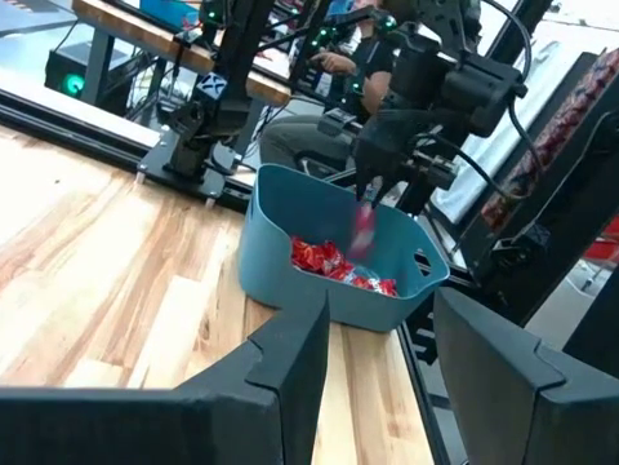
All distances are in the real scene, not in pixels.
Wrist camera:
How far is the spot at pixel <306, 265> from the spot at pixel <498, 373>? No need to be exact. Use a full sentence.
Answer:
Taking depth into account, the spot at pixel <306, 265> and the spot at pixel <498, 373> are 51 cm apart.
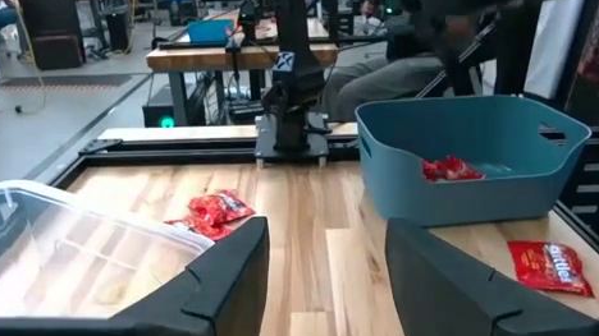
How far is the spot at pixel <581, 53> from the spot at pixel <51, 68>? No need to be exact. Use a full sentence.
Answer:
Taking depth into account, the spot at pixel <581, 53> and the spot at pixel <51, 68> are 546 cm apart.
